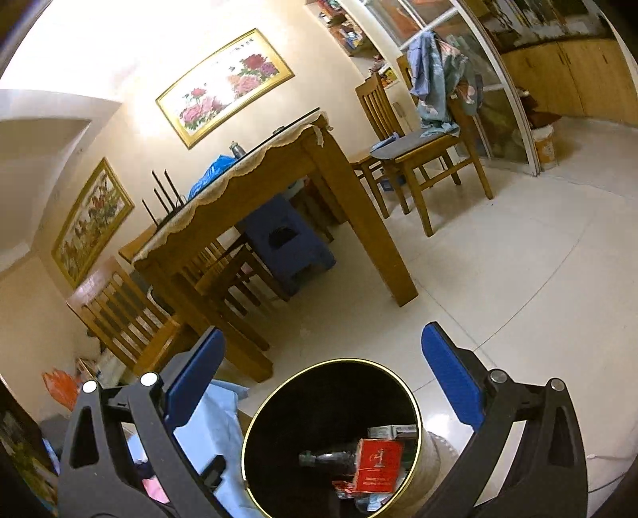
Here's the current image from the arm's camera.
Q: Distance of the spot at pixel (426,134) relative to the bottle located at (327,458)?
A: 1.33 meters.
Q: Distance of the spot at pixel (131,218) relative to the spot at pixel (126,198)?
A: 0.22 meters.
Q: Distance of the spot at pixel (167,183) relative to the spot at pixel (458,238)?
A: 2.46 meters.
Q: Distance of the spot at pixel (139,124) relative to the spot at pixel (255,284)?
A: 2.06 meters.
Q: Give me the depth of the spot at pixel (131,218).
A: 2.03 meters.
